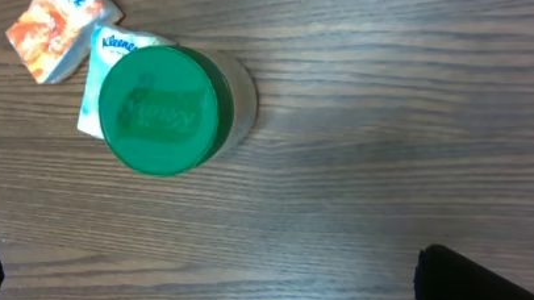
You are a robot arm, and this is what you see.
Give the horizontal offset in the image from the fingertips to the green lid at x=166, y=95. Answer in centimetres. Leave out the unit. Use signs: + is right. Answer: -2.4
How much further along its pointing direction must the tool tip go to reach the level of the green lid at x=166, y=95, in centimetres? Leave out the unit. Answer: 12.0
